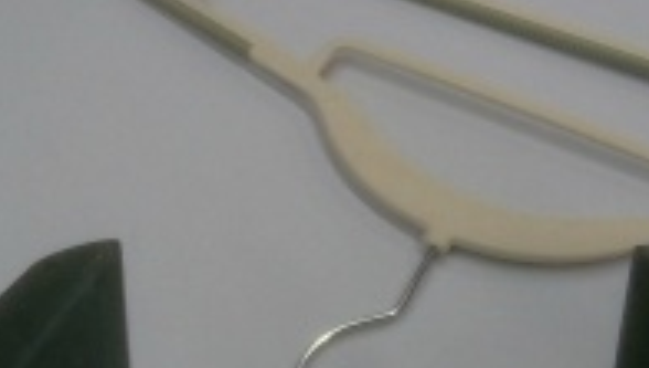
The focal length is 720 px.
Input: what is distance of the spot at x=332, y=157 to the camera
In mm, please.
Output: 262
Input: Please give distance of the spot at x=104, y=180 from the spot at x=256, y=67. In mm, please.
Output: 78
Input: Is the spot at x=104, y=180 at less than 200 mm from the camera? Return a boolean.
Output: false
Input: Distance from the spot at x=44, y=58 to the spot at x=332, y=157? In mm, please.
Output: 127
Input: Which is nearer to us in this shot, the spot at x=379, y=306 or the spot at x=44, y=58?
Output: spot at x=379, y=306
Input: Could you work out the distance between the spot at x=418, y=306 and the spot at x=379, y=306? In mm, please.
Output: 12
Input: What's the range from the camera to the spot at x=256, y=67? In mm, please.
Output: 292
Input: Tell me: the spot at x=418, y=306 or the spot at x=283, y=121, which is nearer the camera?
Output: spot at x=418, y=306
